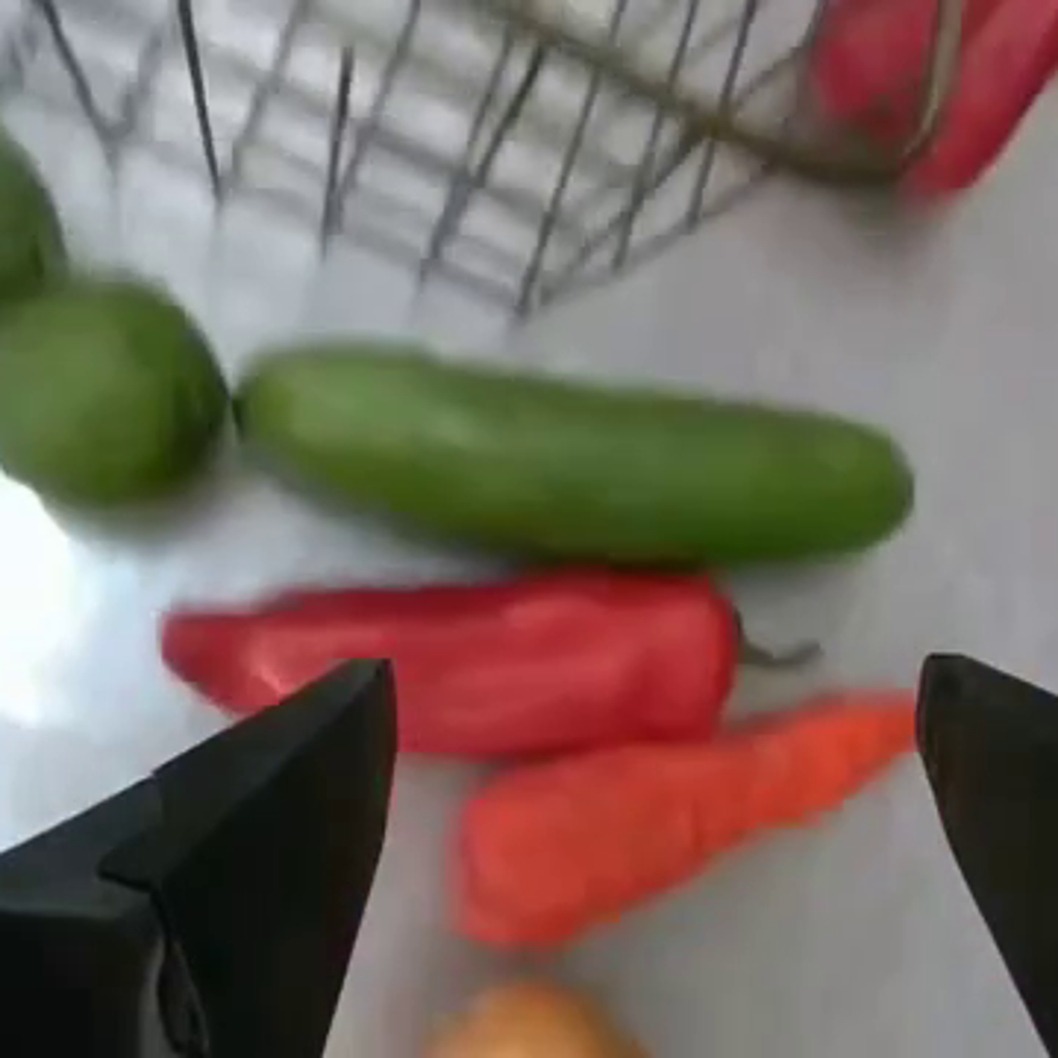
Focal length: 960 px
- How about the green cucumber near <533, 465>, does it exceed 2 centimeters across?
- Yes
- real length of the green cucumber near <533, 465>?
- It measures roughly 15.5 centimeters.
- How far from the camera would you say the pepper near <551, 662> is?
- I'd say 19.7 centimeters.
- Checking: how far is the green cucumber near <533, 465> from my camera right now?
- It's roughly 19.6 centimeters from the lens.
